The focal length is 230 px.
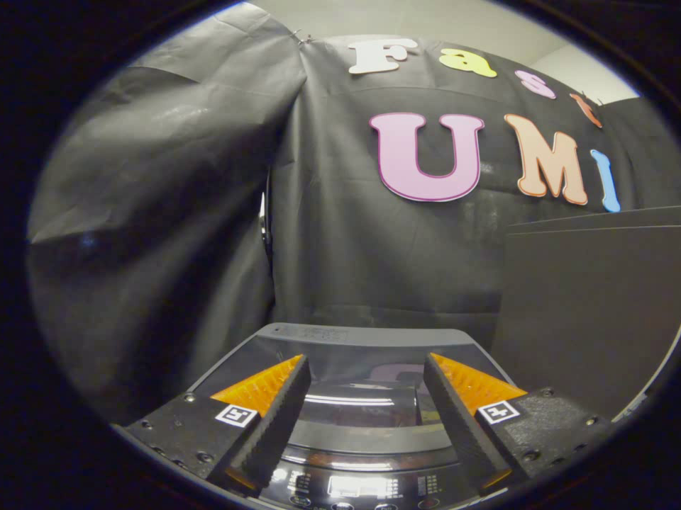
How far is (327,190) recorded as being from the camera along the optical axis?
1.887ft

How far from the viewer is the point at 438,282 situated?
53.3 cm

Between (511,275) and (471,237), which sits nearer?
(511,275)

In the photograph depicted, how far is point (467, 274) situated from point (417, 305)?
15.6 cm

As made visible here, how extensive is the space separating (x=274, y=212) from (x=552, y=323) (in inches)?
21.60

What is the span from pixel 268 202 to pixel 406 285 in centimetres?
40.5

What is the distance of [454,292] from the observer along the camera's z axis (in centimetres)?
52.3

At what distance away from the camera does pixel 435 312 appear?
536 millimetres

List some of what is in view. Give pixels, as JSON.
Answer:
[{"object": "small grey top-loading washing machine", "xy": [310, 331]}, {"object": "dark flat board", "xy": [594, 312]}, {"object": "control panel", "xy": [356, 485]}]

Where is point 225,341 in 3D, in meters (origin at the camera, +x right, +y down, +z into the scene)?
(-0.246, 0.200, 0.411)

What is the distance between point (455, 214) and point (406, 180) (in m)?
0.157

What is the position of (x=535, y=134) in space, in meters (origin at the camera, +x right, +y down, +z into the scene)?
(0.540, -0.425, 0.400)

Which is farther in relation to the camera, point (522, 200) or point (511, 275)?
point (522, 200)

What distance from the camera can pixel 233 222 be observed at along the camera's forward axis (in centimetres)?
44.7

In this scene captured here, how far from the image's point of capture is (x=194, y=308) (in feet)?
1.184

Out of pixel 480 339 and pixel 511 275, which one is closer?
pixel 511 275

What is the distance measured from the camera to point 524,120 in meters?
0.398

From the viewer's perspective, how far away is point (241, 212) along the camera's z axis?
466 millimetres
